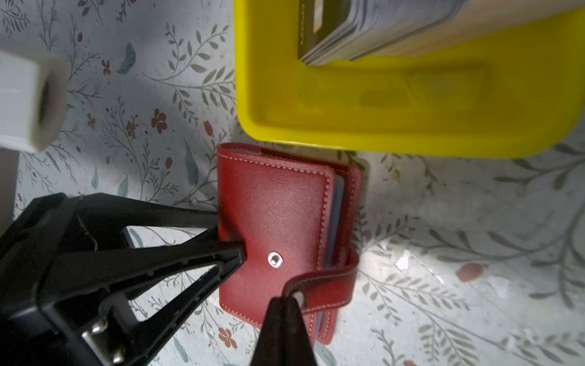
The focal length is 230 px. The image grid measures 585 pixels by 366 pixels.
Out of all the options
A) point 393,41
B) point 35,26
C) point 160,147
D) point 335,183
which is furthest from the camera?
point 35,26

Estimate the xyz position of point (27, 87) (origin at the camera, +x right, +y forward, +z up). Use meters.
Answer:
(-0.077, 0.065, 0.026)

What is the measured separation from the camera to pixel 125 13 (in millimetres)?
158

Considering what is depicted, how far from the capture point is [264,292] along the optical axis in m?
0.132

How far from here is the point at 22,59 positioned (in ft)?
0.205

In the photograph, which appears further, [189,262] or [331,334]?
[331,334]

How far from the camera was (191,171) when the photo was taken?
164mm

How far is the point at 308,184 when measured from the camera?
10.3 cm

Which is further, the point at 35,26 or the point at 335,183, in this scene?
the point at 35,26

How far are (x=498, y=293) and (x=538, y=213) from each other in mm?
36

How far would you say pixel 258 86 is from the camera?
9.0 centimetres

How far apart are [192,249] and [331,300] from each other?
7.0 centimetres

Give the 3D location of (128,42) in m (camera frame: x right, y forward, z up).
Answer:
(-0.119, 0.163, 0.095)

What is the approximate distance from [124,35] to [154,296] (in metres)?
0.212

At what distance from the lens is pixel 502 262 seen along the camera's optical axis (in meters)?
0.099

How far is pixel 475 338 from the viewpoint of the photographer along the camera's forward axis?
4.33 inches

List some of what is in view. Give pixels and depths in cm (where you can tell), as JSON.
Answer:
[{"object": "yellow tray", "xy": [394, 135]}, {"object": "snap strap", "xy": [323, 280], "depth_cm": 9.9}, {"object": "credit cards", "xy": [377, 17], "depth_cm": 6.0}]

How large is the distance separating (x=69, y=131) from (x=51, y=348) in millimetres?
226
